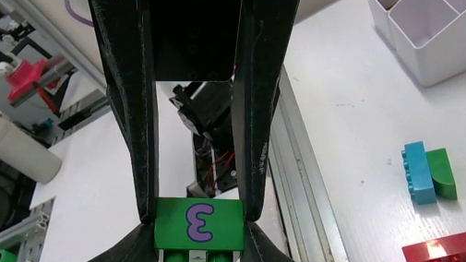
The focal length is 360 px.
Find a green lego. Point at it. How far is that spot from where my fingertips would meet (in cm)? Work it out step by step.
Where the fingertips would meet: at (199, 225), depth ≈ 14.9 cm
Green lego: at (440, 168), depth ≈ 37.7 cm
Forward = object depth - fingertip depth = 37.7 - 14.9 = 22.8 cm
Right of the fingertips ≈ 24.4 cm
Down from the fingertips ≈ -3.1 cm
Total distance = √(forward² + right² + down²) = √(22.8² + 24.4² + (-3.1)²) = 33.5 cm
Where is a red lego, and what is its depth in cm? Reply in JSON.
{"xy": [455, 251], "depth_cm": 32.8}
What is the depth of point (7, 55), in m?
1.337
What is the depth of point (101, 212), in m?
0.707
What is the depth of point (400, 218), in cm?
40.2
